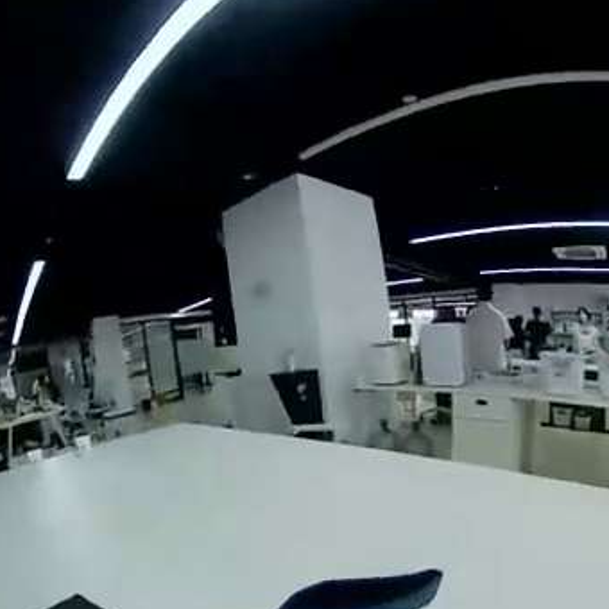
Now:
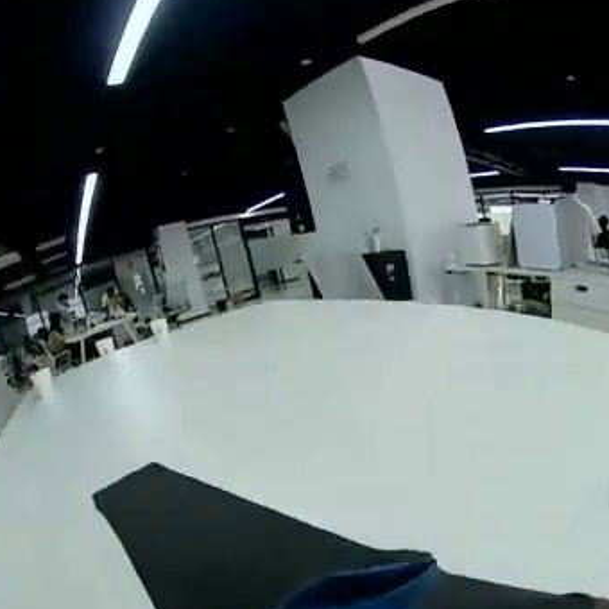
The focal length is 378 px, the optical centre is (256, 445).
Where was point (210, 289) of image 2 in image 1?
[136, 387]
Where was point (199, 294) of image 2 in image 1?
[126, 392]
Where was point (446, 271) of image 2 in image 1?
[355, 389]
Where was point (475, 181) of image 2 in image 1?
[396, 291]
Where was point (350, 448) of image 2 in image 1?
[217, 595]
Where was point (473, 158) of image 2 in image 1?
[396, 266]
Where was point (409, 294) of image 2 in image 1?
[319, 414]
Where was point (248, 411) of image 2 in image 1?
[149, 554]
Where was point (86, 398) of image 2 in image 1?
[19, 509]
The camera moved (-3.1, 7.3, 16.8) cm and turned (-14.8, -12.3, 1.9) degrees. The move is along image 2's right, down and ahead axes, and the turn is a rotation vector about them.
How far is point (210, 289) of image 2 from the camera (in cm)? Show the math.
Match in image 1: (136, 387)
Lens distortion: too large to triangulate
Estimated depth ≈ 544.9 cm
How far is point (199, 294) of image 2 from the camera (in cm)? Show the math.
Match in image 1: (126, 392)
Lens distortion: too large to triangulate
Estimated depth ≈ 541.0 cm
